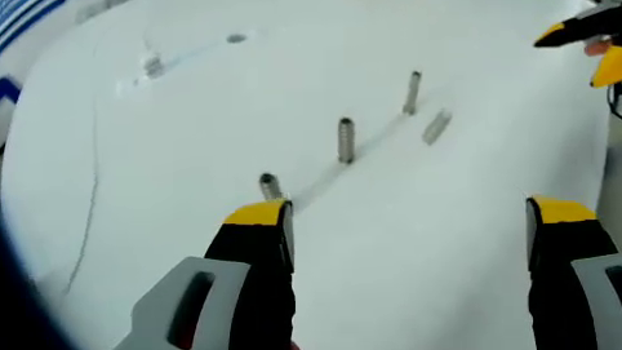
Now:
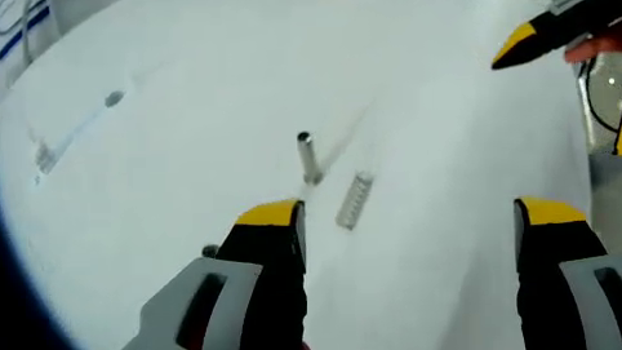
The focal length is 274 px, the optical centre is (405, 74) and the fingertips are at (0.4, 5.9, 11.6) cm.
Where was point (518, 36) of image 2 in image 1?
[551, 29]
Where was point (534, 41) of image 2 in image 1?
[562, 34]
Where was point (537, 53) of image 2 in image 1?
[563, 41]
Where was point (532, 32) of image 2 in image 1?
[561, 27]
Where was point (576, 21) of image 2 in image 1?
[592, 25]
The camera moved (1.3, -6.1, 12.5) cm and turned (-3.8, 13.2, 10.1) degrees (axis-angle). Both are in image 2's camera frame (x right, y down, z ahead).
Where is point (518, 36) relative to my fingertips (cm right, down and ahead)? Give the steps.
In image 1: (551, 29)
Lens distortion: too large to triangulate
Depth ~ 20.9 cm
Right of the camera ~ 9.2 cm
Down from the camera ~ -3.1 cm
Offset = (right, down, depth) - fingertips = (9.2, -3.1, 20.9) - (0.4, 5.9, 11.6) = (8.8, -9.0, 9.3) cm
Between the fingers? no
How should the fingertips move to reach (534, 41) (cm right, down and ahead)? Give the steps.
In image 1: (562, 34)
Lens distortion: too large to triangulate
Depth ~ 20.2 cm
Right of the camera ~ 10.4 cm
Down from the camera ~ -2.6 cm
Offset = (right, down, depth) - fingertips = (10.4, -2.6, 20.2) - (0.4, 5.9, 11.6) = (10.0, -8.5, 8.6) cm
Between the fingers? no
